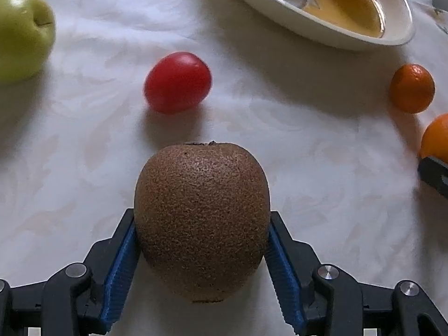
| estimated width of the brown kiwi-like fruit at pixel 201,197 (centimetres) | 4.9 |
